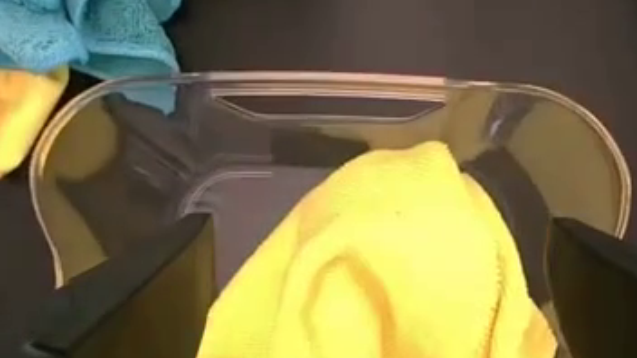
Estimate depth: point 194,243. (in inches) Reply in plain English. Relative to the camera, point 194,243 sits at a depth of 3.5 inches.
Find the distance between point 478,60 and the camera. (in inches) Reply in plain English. In this image, the depth of point 478,60 is roughly 10.7 inches.
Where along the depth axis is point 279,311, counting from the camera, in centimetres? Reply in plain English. The distance between the lens and point 279,311 is 20.9 centimetres.
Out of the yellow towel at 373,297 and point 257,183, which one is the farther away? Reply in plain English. Depth comparison of the yellow towel at 373,297 and point 257,183: the farther is point 257,183.
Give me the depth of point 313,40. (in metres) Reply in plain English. The depth of point 313,40 is 0.281 metres.
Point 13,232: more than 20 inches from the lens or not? no
